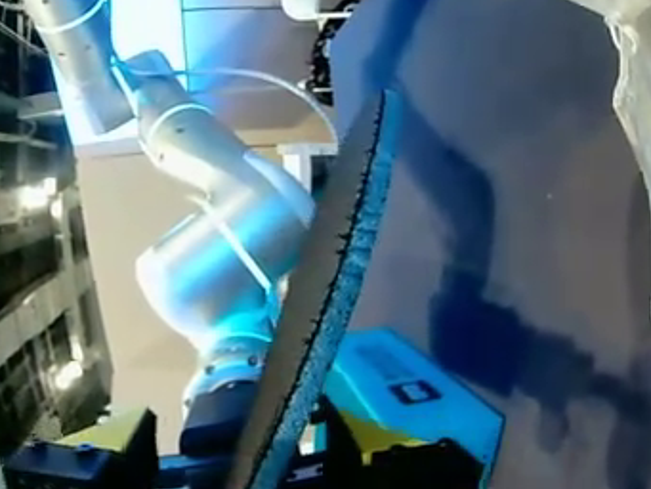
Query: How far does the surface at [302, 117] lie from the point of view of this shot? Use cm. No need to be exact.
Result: Approximately 217cm.
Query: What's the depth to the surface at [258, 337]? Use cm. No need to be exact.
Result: Close to 33cm.
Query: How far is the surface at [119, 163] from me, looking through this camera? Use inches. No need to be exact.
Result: Approximately 82in.
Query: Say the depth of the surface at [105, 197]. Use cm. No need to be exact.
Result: It's about 212cm away.
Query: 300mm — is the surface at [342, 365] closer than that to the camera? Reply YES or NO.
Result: NO.
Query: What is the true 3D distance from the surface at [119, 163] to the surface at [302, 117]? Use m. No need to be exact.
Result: Estimated: 1.08m.
